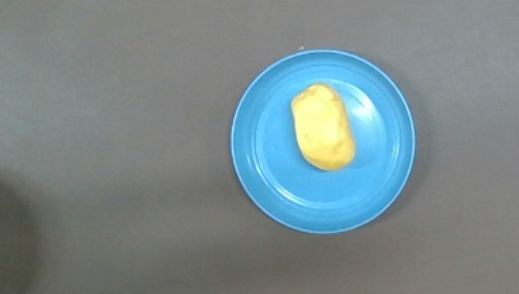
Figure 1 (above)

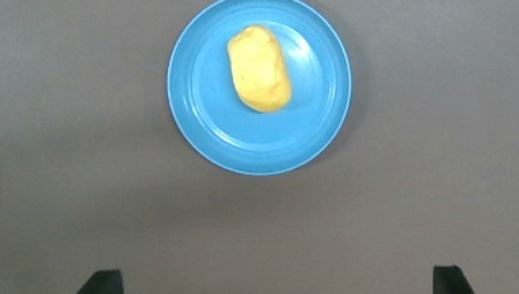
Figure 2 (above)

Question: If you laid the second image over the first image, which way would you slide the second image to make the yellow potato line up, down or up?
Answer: down

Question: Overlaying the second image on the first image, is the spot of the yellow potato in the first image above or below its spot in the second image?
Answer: below

